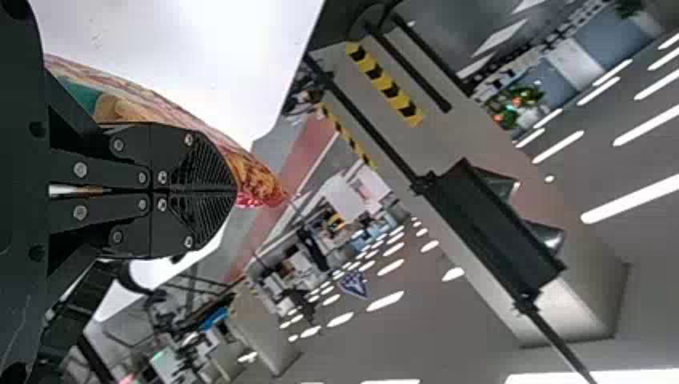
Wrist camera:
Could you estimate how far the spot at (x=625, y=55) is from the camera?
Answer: Around 11.56m.
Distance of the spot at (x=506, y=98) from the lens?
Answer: Around 9.93m.
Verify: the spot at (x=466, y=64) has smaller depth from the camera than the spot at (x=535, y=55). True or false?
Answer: True.
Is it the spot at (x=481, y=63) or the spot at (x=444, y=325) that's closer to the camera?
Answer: The spot at (x=444, y=325).
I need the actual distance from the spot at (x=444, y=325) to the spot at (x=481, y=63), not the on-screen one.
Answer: Around 5.80m.
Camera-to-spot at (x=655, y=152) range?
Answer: Around 4.11m.
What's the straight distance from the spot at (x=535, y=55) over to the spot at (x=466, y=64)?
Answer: Around 6.93m.
